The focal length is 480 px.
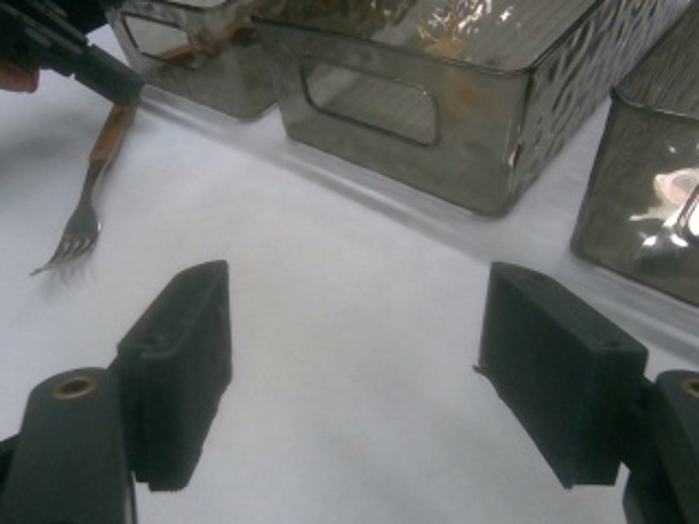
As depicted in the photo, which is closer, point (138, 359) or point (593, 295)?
point (138, 359)

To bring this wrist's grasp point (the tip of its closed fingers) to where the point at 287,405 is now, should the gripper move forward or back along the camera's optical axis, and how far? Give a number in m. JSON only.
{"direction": "forward", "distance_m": 0.074}

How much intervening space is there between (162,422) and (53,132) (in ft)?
1.218

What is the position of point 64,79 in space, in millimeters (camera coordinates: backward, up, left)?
(-407, 165, 257)

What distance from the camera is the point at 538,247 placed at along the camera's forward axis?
0.728ft

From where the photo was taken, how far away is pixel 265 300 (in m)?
0.222

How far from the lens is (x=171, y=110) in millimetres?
347

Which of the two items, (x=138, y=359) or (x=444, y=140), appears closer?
(x=138, y=359)

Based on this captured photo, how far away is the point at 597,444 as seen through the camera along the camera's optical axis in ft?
0.246

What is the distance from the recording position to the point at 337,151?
10.88 inches

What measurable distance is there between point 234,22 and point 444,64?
149 millimetres

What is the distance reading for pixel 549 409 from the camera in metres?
0.082

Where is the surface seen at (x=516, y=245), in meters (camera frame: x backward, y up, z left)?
(-0.224, 0.008, -0.076)

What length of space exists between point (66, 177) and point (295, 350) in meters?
0.222

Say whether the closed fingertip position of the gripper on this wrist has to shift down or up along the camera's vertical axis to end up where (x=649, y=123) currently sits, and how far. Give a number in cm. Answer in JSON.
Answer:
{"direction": "up", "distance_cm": 5.1}

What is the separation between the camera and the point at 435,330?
0.201 metres

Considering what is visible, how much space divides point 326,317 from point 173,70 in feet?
0.774

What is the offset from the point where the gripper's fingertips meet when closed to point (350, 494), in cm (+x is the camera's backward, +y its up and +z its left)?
(-5.0, -7.3, 0.0)

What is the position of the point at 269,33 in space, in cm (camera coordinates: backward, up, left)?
(-24.4, 11.9, 4.2)

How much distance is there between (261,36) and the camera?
24.9cm

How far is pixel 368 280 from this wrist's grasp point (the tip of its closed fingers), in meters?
0.109

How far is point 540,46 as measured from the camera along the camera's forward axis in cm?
33.1

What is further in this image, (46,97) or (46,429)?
(46,97)

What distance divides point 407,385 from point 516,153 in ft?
0.354

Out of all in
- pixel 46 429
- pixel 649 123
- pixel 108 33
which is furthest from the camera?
pixel 108 33

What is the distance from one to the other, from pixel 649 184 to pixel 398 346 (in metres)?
0.107

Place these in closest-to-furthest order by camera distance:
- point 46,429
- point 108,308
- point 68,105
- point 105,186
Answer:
point 46,429 → point 108,308 → point 105,186 → point 68,105
